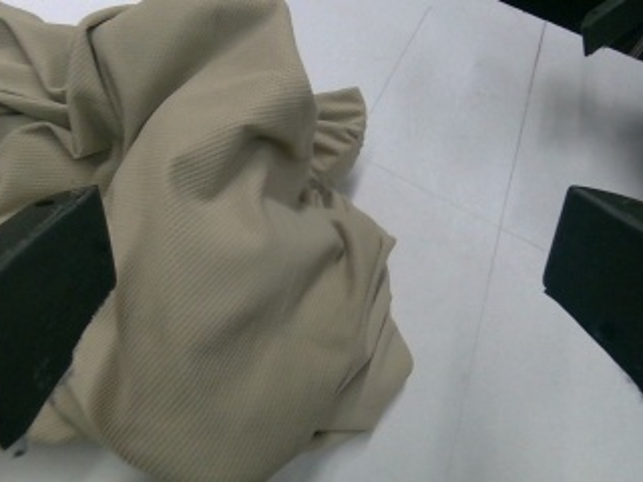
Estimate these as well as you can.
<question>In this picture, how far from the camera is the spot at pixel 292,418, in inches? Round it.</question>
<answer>About 4 in.</answer>
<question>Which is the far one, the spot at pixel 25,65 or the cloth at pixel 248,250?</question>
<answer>The spot at pixel 25,65.</answer>
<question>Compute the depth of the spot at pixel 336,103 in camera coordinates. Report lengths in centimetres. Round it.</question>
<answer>About 19 cm.</answer>
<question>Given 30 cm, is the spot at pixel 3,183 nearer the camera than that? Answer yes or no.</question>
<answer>Yes.</answer>
